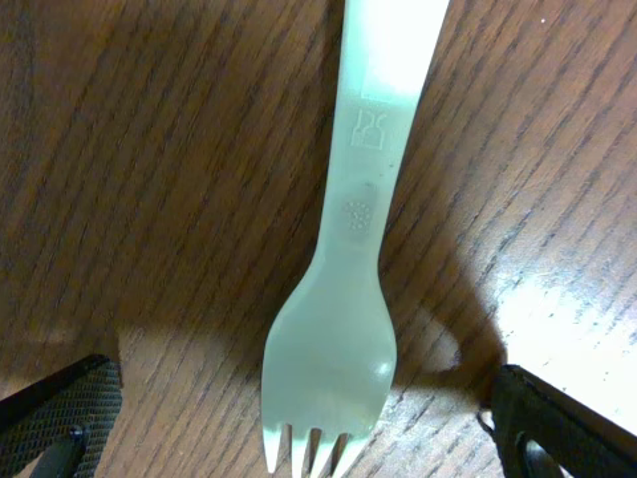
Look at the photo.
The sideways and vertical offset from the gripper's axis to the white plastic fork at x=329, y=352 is 0.6 cm to the right and 1.1 cm up.
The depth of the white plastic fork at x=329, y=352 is 9.1 cm.
